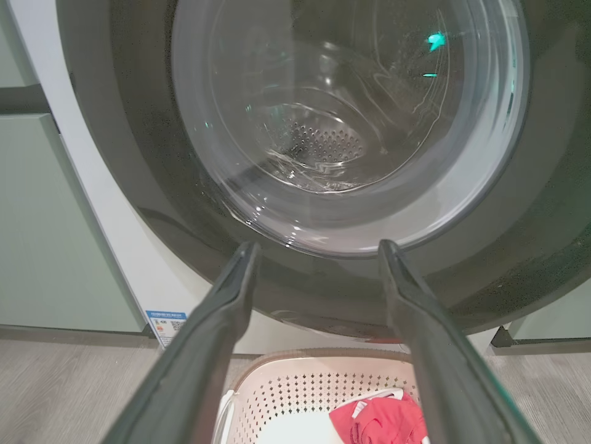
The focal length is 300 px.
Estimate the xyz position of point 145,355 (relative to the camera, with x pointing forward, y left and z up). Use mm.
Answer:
(649, 303, -270)

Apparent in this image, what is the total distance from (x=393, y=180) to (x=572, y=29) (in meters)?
0.212

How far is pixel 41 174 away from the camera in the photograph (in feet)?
1.285

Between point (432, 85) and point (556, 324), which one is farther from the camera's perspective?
point (556, 324)

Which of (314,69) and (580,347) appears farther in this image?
(580,347)

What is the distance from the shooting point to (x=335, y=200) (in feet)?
1.281

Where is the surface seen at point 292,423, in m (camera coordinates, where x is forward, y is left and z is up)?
(0.501, 0.005, -0.328)

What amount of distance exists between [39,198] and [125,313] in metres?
0.235

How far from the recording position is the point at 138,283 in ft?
1.631

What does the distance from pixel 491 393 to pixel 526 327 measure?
584 mm

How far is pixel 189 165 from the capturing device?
1.148 ft

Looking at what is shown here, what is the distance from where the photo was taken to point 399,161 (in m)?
0.357

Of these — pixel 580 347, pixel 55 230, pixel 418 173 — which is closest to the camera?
pixel 418 173

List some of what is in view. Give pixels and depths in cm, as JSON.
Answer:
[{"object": "washing machine", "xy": [137, 252], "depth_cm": 45.5}, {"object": "blue-edged sticker", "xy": [165, 325], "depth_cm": 55.7}]

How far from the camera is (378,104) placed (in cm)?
32.6

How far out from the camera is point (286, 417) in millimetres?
503

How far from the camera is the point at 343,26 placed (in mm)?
285

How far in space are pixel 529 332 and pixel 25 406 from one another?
36.02 inches
